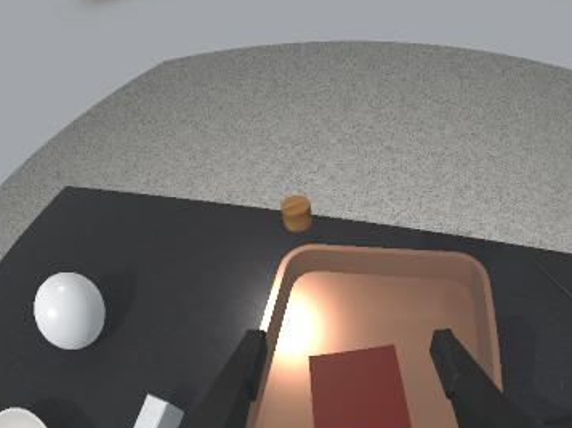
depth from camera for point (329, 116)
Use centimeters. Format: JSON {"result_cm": 228.7}
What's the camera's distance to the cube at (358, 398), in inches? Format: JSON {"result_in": 5.5}
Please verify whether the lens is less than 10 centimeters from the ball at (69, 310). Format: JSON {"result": false}
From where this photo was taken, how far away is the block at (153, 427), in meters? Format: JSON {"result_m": 0.161}
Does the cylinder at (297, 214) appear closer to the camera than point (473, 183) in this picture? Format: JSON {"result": true}
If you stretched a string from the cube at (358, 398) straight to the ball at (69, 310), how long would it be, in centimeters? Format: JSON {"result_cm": 21.7}
